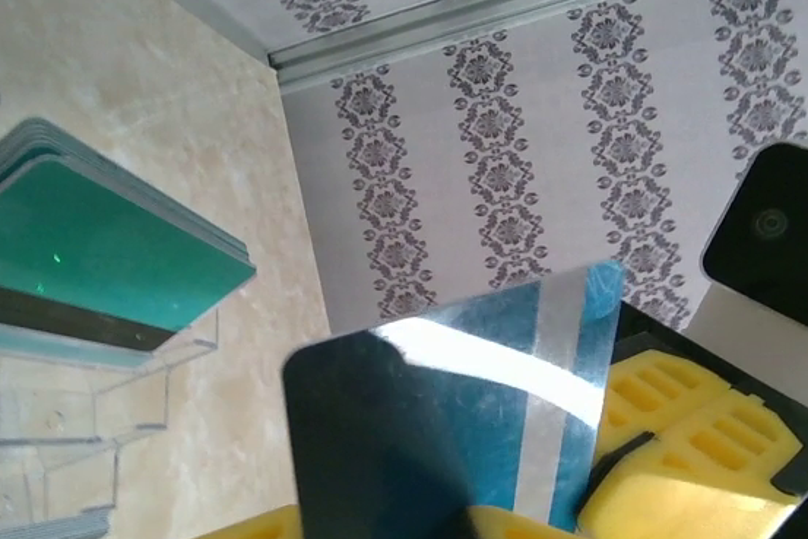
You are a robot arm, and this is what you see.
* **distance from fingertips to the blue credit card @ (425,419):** 2.9 cm
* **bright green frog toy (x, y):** bright green frog toy not found
